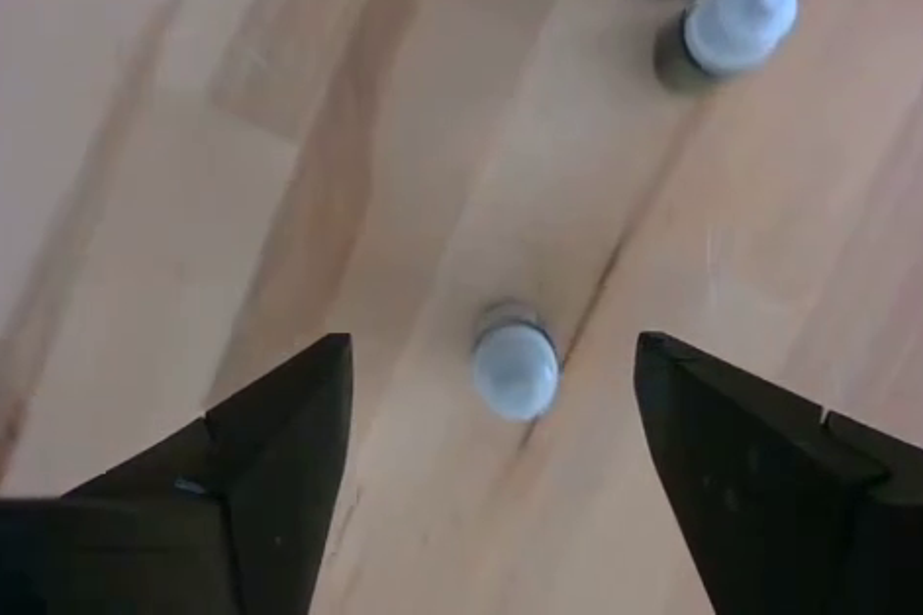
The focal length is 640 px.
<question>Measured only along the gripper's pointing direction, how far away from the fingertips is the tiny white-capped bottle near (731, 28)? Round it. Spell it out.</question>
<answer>Three centimetres.</answer>
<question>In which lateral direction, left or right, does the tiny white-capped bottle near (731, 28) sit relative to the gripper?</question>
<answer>Right.</answer>
